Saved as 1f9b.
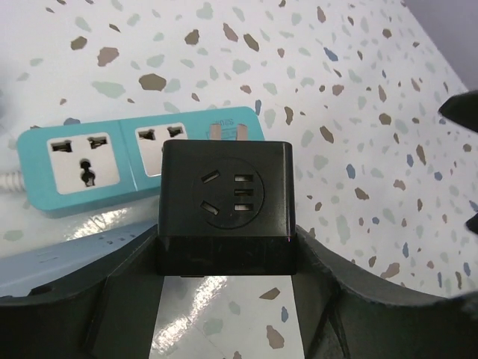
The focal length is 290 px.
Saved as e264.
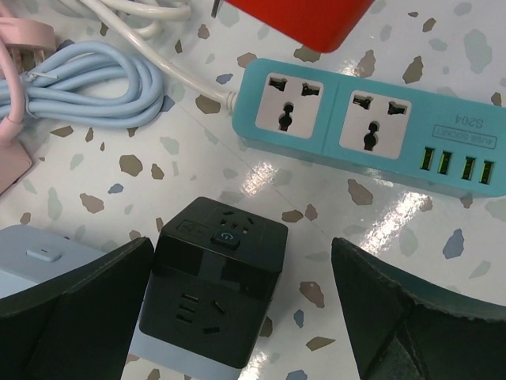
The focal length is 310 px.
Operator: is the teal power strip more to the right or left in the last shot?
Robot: right
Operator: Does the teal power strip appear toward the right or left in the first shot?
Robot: left
